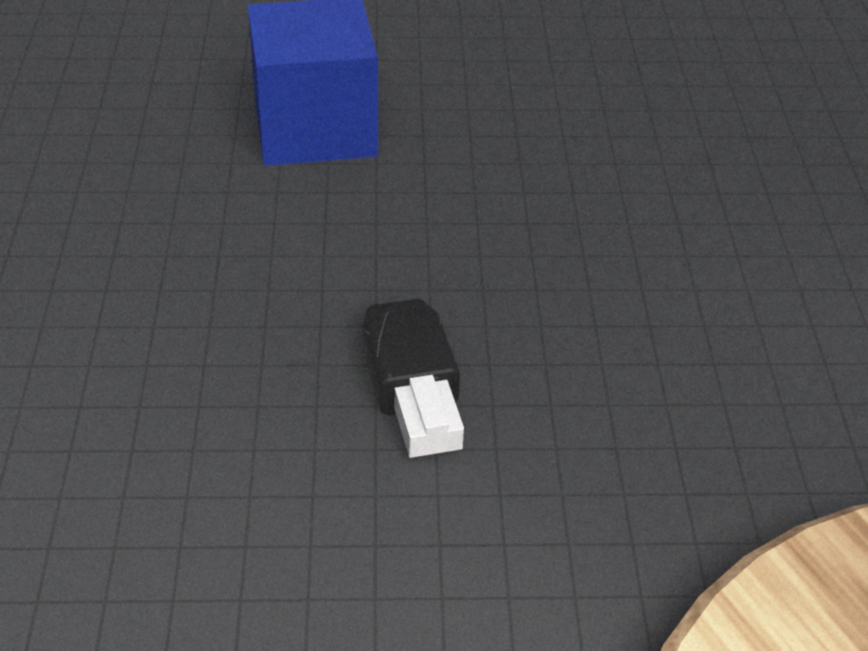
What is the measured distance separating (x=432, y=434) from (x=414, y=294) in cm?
5.5

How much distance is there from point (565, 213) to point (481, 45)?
0.276 feet

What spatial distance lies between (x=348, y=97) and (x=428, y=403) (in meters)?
0.10

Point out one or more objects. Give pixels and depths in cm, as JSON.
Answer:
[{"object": "plug", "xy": [414, 374], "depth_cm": 29.8}]

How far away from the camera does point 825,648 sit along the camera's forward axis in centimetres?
24.5

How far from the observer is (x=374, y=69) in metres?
0.36

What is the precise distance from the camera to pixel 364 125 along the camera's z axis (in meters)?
0.37

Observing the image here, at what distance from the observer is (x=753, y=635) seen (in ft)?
0.81

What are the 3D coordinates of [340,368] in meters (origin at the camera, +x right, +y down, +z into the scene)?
(-0.021, 0.010, 0.315)

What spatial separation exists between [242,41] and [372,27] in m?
0.04

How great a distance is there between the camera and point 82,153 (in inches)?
14.70

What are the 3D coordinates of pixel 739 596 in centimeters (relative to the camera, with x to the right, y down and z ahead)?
(5.6, 5.0, 25.3)

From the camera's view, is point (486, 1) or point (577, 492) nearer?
point (577, 492)

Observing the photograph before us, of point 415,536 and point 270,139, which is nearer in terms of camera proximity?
point 415,536

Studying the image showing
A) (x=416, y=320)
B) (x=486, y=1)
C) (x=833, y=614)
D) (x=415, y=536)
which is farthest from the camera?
(x=486, y=1)

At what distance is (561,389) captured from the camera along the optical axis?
1.022 ft

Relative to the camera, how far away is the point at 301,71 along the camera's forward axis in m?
0.35

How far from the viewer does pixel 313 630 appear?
262mm
